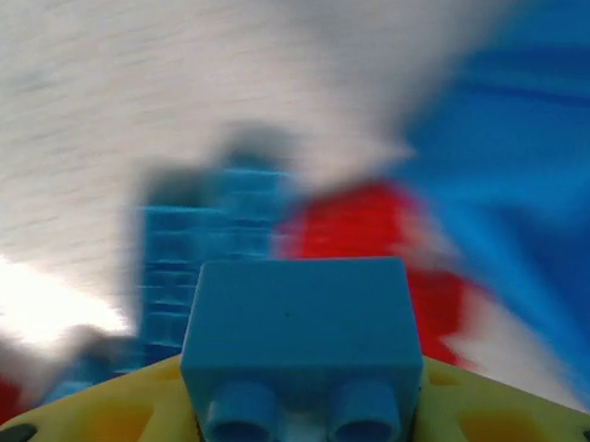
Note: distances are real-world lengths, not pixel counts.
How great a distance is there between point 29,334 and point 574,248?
28.5 cm

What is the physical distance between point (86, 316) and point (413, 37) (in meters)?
0.200

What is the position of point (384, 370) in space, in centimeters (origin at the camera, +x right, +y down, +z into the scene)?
(1.2, 2.1, 6.6)

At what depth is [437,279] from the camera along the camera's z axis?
0.260 meters

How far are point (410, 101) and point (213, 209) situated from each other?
113 mm

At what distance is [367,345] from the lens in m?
0.067

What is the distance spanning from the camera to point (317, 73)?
8.34 inches

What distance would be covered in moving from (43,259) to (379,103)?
167mm

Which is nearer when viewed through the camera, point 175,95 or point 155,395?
point 155,395

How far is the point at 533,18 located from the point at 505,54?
0.024 metres

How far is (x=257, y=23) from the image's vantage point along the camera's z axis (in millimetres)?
196

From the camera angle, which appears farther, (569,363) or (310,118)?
(569,363)

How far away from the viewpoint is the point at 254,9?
0.635 feet

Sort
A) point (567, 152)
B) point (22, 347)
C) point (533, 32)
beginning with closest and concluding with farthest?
1. point (22, 347)
2. point (533, 32)
3. point (567, 152)

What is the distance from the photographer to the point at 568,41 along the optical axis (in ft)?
0.788

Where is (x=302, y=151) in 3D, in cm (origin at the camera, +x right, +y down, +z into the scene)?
(0.4, -3.3, 22.3)

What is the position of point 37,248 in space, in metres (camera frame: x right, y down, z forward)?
(-0.108, 0.011, 0.199)

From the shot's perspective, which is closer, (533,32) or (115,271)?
(115,271)

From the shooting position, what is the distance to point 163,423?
0.213 ft

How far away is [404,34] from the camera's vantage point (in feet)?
0.718

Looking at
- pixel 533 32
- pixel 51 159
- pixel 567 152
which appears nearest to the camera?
pixel 51 159

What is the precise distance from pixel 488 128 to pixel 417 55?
54 millimetres

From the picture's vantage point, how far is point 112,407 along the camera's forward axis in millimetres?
71
